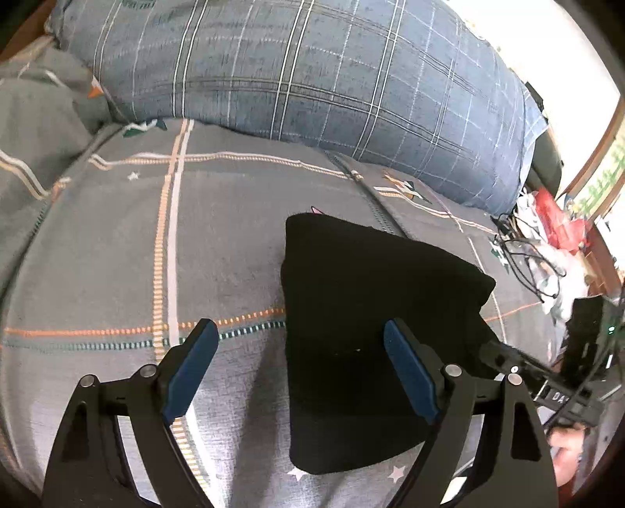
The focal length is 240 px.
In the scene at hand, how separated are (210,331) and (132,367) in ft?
0.205

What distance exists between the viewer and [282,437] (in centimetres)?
10.9

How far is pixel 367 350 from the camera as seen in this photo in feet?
0.380

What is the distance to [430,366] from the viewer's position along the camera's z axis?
0.073 metres

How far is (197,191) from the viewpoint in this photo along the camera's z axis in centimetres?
21.3

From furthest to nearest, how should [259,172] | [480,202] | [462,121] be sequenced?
1. [480,202]
2. [462,121]
3. [259,172]

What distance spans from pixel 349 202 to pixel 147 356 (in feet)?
0.853

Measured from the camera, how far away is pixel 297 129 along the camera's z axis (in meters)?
0.364

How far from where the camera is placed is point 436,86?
0.340 m

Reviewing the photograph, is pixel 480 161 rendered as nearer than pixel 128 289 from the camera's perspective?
No

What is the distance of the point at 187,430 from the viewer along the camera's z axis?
3.64 inches

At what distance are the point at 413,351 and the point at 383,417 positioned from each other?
53 mm

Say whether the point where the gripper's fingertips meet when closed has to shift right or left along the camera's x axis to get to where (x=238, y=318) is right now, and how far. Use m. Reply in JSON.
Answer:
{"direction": "left", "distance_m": 0.041}

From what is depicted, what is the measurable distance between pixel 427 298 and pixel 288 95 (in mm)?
341

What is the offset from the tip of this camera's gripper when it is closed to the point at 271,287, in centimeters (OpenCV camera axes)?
(-2.2, -1.0, 4.1)

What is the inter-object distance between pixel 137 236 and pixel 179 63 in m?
0.281

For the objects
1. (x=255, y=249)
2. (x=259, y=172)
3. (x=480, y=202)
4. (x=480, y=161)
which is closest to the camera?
(x=255, y=249)

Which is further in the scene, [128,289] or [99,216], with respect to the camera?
[99,216]

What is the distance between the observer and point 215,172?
243mm

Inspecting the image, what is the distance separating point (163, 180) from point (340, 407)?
24.6 cm

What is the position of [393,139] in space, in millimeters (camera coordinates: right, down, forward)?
(176, -216, 402)

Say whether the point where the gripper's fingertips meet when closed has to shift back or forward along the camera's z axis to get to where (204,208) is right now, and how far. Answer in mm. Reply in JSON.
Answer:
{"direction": "forward", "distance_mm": 69}

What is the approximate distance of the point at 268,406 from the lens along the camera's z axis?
0.390 ft

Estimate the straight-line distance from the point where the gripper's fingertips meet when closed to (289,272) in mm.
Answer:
25

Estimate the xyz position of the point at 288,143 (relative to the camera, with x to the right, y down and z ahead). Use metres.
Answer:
(-0.022, -0.174, 0.357)

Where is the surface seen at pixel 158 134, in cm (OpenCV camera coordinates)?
(-19.8, -16.3, 25.9)

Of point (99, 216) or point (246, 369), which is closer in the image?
point (246, 369)
